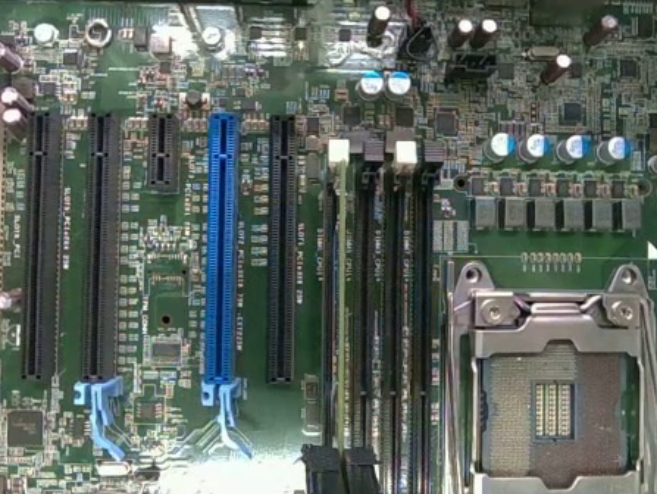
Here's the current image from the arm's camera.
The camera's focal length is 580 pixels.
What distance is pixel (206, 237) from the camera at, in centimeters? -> Roughly 20.3 centimeters
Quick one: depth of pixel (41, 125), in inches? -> Roughly 7.7 inches
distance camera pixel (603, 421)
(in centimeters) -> Roughly 20.7 centimeters
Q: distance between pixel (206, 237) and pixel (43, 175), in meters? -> Roughly 0.060 meters
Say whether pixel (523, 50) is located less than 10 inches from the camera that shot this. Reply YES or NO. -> YES
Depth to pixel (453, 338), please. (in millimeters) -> Roughly 205 millimeters
